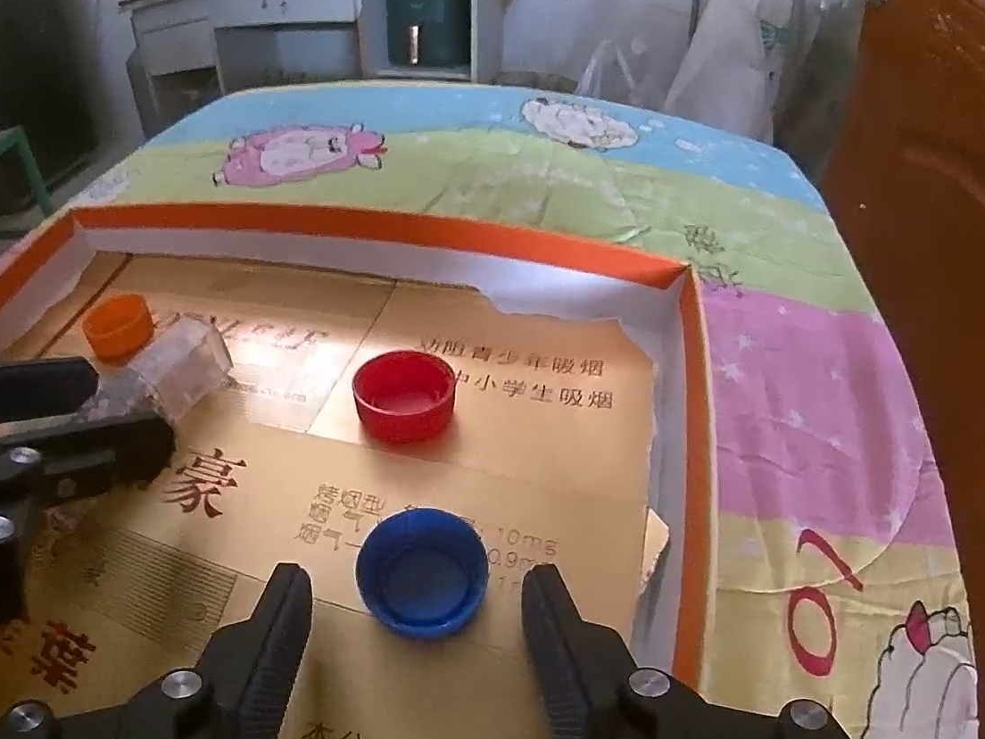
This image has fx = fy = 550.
[request] Give me the width of the blue cap @ (423, 571), please. I need it in cm. Tell me briefly.
[reply] Approximately 3.1 centimeters.
[request] Can you tell me which is farther away, the red cap @ (405, 395) or the orange cap @ (120, 326)? Tell me briefly.
[reply] I think the orange cap.
[request] Compute the depth of the blue cap @ (423, 571) in camera coordinates. I need it in cm. Tell me briefly.
[reply] Somewhere near 13.0 centimeters.
[request] Estimate the true distance between the red cap @ (405, 395) and the orange cap @ (120, 326). I need it in cm. Tell me briefly.
[reply] Around 13.2 centimeters, point to point.
